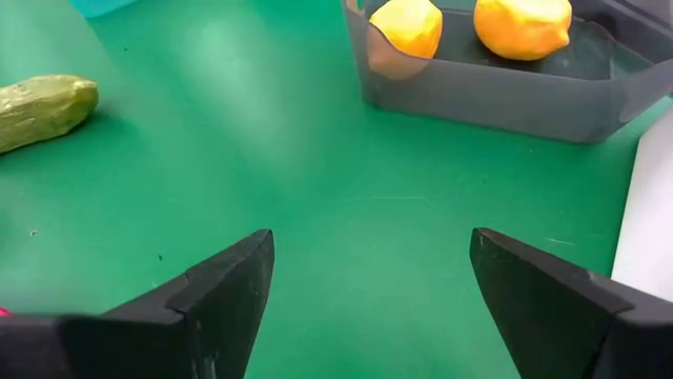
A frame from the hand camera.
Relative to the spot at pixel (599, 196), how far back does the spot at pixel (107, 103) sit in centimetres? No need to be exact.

8 cm

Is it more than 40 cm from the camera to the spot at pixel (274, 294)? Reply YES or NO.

NO

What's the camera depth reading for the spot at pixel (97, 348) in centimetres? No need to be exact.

4 cm

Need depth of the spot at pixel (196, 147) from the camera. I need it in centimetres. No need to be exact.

27 cm

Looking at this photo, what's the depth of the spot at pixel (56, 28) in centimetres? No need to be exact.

37 cm

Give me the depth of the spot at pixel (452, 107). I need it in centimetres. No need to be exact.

25 cm

